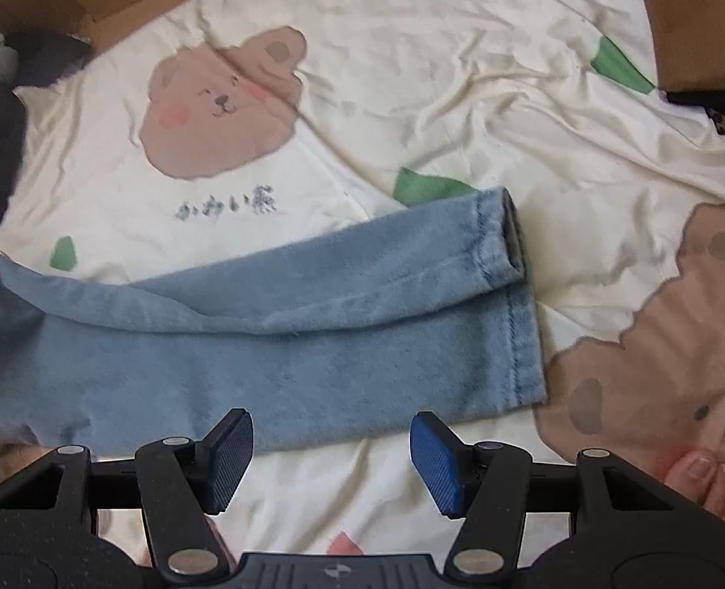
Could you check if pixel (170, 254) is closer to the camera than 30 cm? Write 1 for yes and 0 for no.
0
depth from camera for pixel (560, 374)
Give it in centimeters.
27.9 cm.
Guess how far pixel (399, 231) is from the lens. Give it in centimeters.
32.7 cm.
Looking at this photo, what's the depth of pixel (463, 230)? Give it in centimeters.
29.4 cm.
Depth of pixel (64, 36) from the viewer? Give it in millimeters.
620 mm.
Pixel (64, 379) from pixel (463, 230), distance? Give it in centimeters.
38.8 cm.
